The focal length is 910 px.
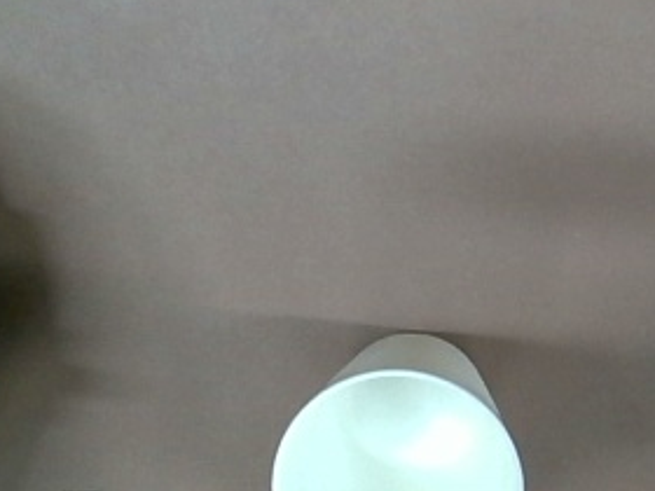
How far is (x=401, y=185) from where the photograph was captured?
0.346 meters

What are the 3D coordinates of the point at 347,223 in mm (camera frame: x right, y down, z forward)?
(9, -9, 352)

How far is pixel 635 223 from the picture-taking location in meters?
0.334

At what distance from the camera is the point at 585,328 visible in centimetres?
34.4

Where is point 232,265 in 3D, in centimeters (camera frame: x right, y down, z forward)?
(-3.6, 0.7, 36.2)

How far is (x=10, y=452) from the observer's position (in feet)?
1.279

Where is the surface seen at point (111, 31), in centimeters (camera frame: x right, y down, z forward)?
(-8.2, -8.2, 35.3)

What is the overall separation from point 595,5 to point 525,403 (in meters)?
0.155

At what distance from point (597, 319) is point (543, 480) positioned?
0.226 ft

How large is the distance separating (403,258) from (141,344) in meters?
0.111

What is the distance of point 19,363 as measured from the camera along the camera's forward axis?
38.3cm

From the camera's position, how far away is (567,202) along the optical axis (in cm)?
33.7

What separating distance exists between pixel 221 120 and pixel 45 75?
0.231ft

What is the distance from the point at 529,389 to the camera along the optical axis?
0.352m

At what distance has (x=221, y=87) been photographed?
13.80 inches

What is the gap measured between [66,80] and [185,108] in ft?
0.157

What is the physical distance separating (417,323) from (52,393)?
0.495 ft

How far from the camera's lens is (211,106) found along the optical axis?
0.352m
